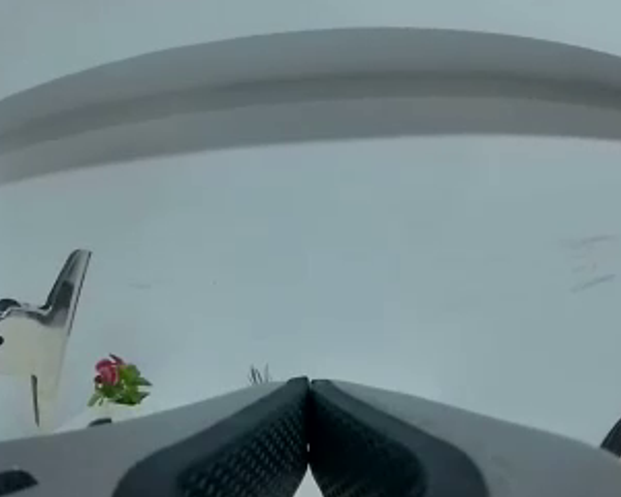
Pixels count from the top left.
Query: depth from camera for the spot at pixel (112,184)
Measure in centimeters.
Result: roughly 56.0 centimeters
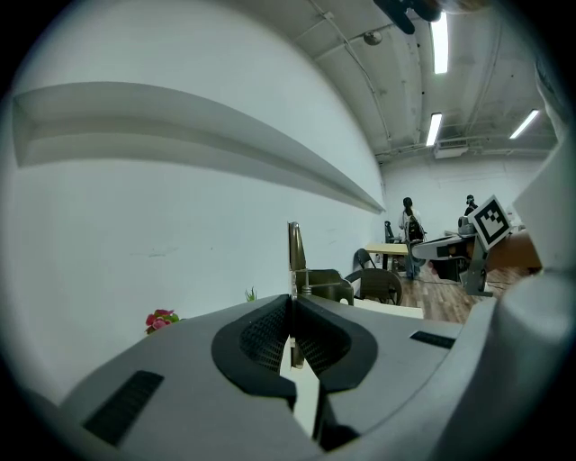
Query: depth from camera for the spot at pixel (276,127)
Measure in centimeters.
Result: roughly 36.8 centimeters
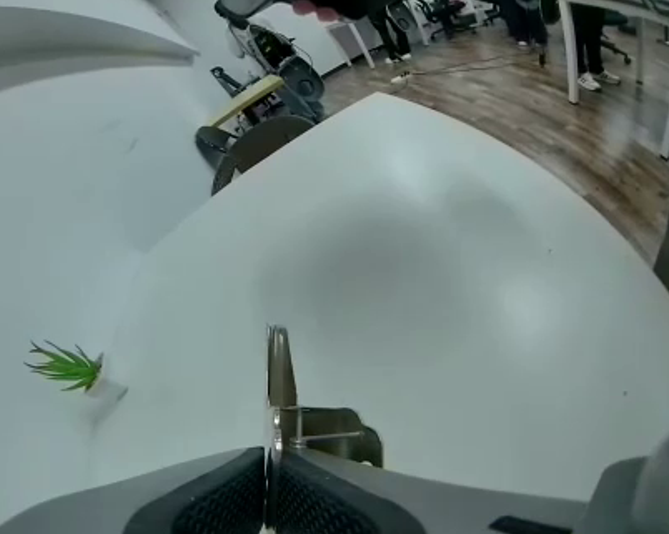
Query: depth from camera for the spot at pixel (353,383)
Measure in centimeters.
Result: roughly 15.6 centimeters
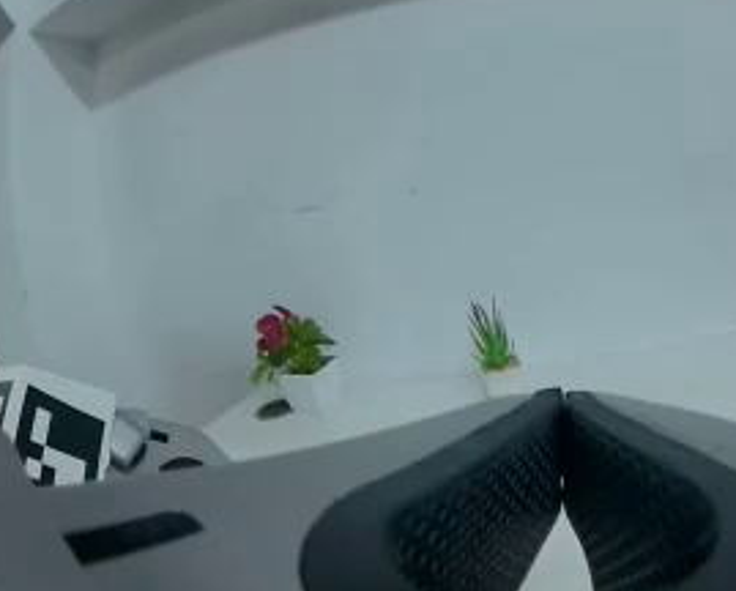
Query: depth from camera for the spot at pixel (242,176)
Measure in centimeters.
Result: roughly 65.9 centimeters
